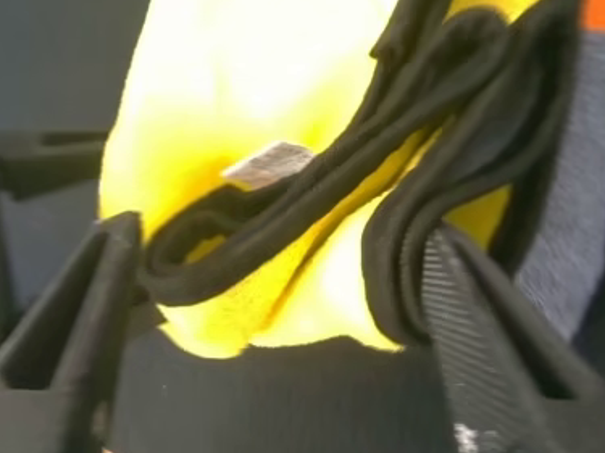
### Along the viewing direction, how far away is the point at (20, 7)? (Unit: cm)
Maybe 42.3 centimeters.

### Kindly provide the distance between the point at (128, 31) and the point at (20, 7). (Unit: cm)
Close to 14.9 centimeters.

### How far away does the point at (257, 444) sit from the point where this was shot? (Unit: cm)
The camera is 30.3 centimeters from the point at (257, 444).

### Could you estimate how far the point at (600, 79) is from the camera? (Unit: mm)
Estimated at 188 millimeters.

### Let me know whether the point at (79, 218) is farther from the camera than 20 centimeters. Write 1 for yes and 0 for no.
1

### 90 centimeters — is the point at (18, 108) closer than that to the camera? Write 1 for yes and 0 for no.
1

